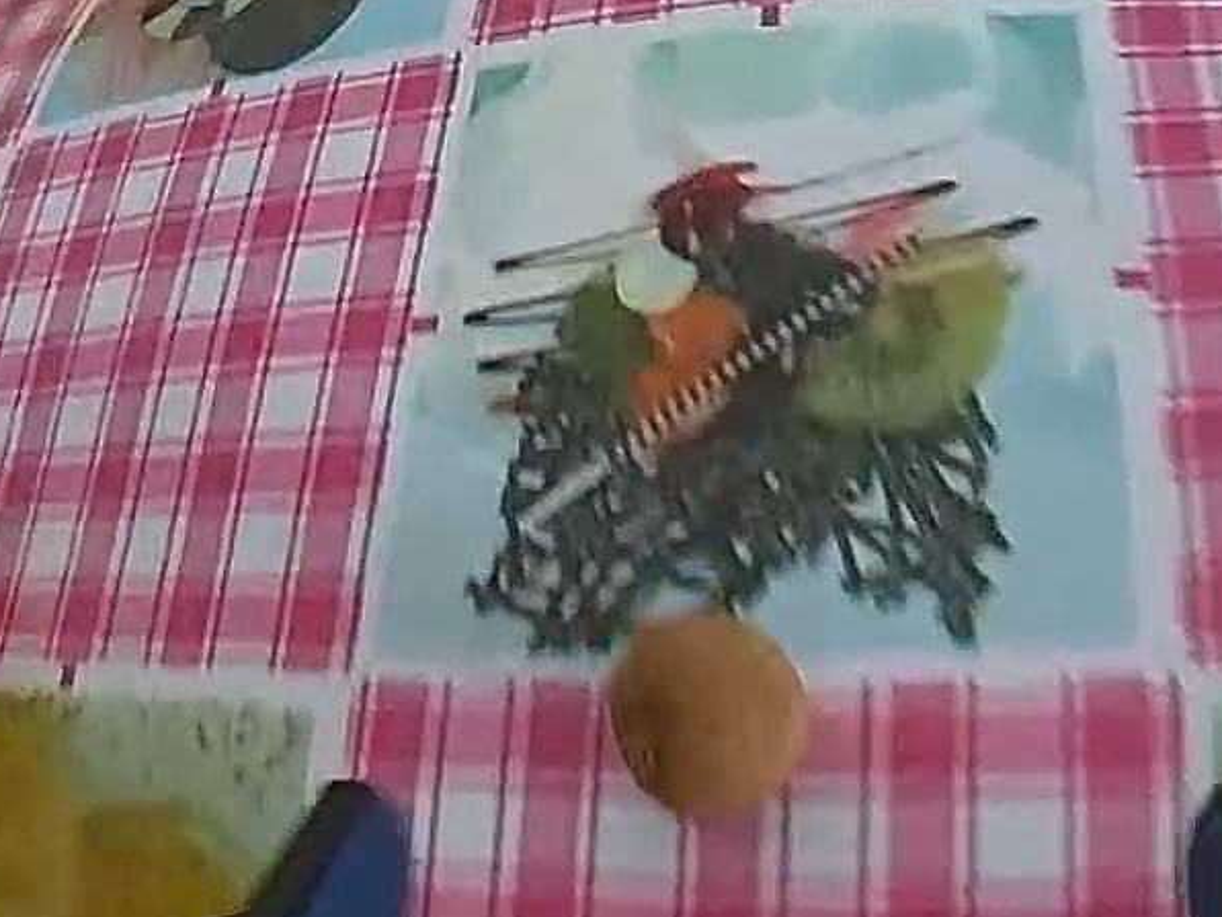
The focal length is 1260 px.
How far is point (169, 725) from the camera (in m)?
0.185
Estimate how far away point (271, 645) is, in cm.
18.7
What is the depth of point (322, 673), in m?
0.184
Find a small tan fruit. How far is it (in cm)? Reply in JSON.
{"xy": [706, 704], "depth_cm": 14.7}
